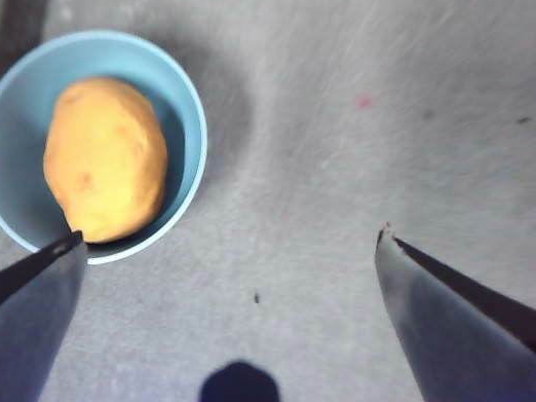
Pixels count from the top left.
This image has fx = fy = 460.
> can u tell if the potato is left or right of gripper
Left
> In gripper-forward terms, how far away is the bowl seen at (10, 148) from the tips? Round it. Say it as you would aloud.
Thirteen centimetres
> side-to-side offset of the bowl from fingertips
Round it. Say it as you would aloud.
Left twelve centimetres
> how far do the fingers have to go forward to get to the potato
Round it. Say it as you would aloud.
Ten centimetres
